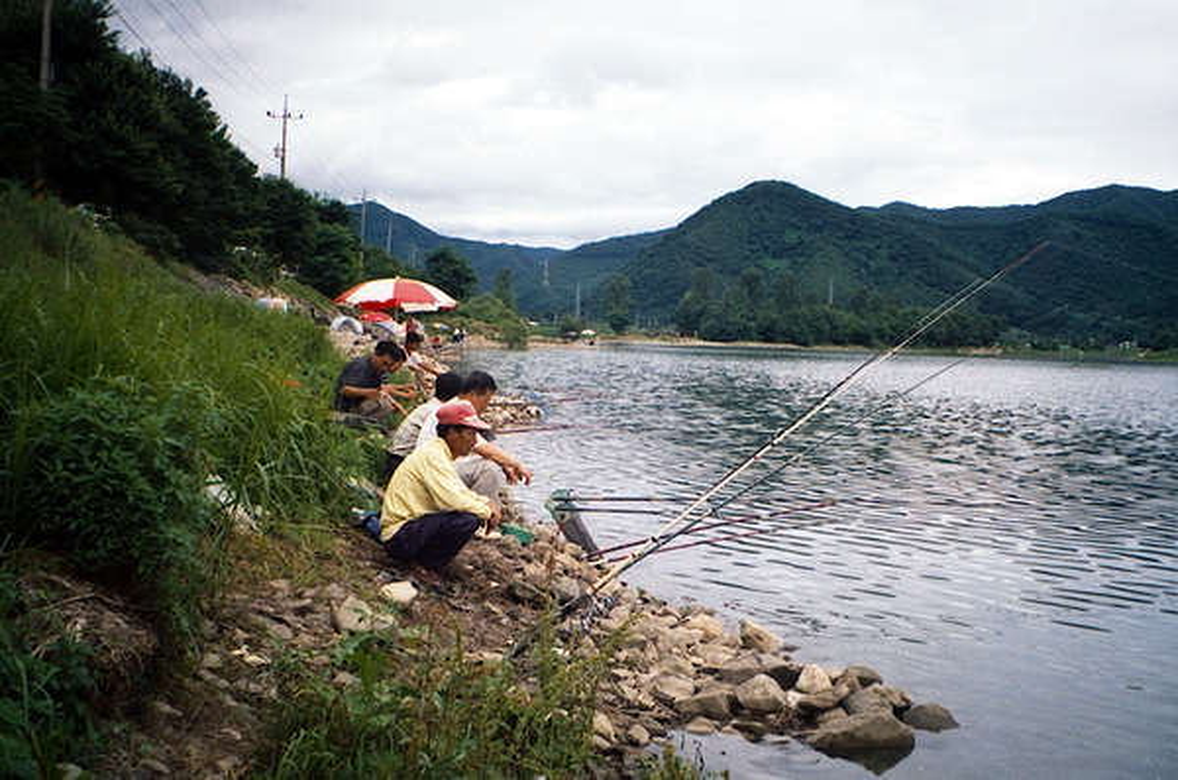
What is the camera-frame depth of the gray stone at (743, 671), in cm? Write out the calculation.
Edges: (719, 679), (760, 660)
True size across the line of sight: about 31.0 cm
Apparent size = sqrt((760 - 719)^2 + (679 - 660)^2) = 45 px
Focal length: about 940 px
Distance from the camera = focal length * true size / apparent size = 940 * 31.0 / 45 = 647.6 cm
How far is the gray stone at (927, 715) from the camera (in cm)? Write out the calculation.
Edges: (901, 717), (955, 717)
True size across the line of sight: about 35.3 cm
Apparent size = 955 - 901 = 54 px
Distance from the camera = focal length * true size / apparent size = 940 * 35.3 / 54 = 614.5 cm
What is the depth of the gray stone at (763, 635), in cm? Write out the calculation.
Edges: (738, 631), (782, 646)
True size across the line of sight: about 36.7 cm
Apparent size = sqrt((782 - 738)^2 + (646 - 631)^2) = 46 px
Distance from the camera = focal length * true size / apparent size = 940 * 36.7 / 46 = 750.0 cm
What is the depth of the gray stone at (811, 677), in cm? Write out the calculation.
Edges: (794, 684), (832, 683)
True size across the line of sight: about 25.1 cm
Apparent size = sqrt((832 - 794)^2 + (684 - 683)^2) = 38 px
Distance from the camera = focal length * true size / apparent size = 940 * 25.1 / 38 = 620.9 cm
